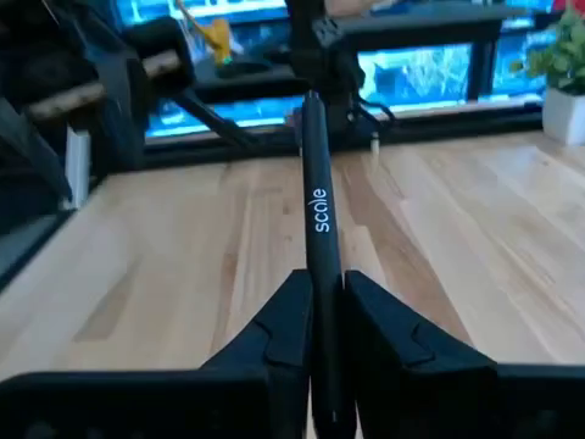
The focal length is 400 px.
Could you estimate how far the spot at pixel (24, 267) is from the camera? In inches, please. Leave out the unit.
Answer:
16.1
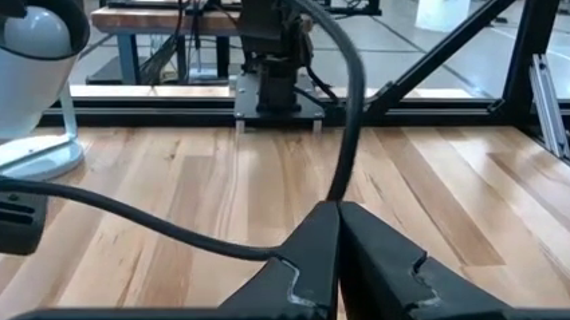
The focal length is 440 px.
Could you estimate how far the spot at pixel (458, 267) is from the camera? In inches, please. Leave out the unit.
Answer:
14.3
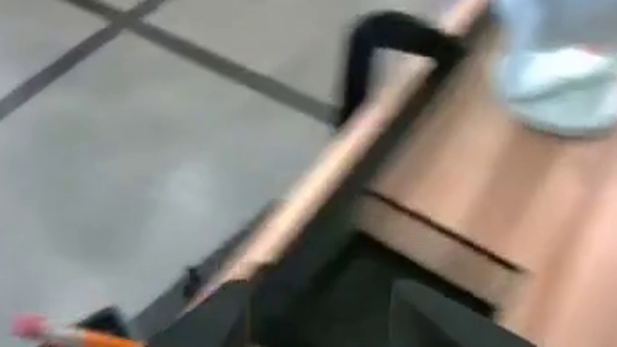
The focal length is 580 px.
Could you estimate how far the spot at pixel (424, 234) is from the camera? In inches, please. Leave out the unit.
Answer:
14.9
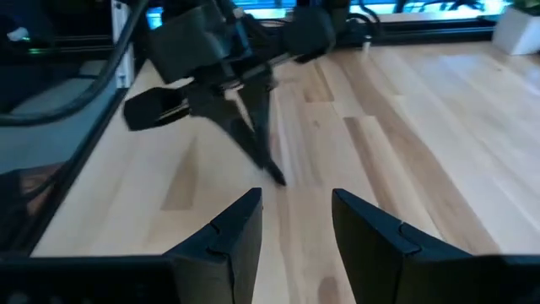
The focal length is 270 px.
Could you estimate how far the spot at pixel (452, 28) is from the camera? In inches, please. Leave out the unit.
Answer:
21.7
